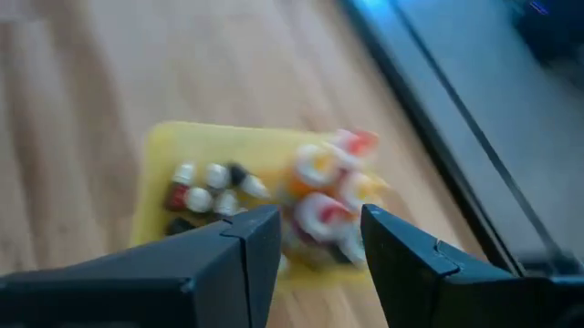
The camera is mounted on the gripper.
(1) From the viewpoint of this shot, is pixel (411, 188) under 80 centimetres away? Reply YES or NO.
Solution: YES
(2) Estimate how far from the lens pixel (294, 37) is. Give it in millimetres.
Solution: 384 millimetres.
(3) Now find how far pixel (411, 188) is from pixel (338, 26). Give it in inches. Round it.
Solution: About 10 inches apart.
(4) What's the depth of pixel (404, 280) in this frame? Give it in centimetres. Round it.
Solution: It's 7 centimetres away.
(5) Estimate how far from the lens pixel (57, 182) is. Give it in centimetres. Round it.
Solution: Estimated at 25 centimetres.
